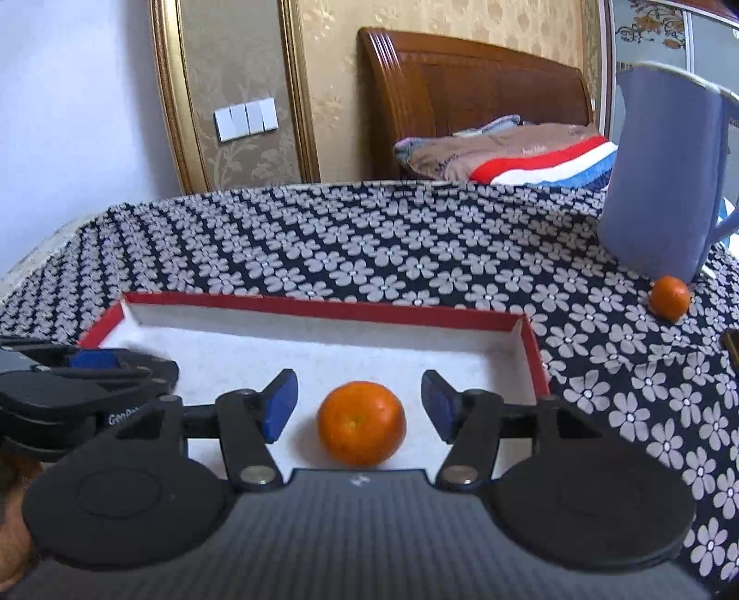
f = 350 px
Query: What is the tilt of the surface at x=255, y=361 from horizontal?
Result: 4 deg.
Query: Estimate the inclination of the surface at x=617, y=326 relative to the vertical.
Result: 90 deg.
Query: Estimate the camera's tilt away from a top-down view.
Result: 52 deg.
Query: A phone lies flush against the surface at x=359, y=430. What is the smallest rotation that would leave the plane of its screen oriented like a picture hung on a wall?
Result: 59 deg.
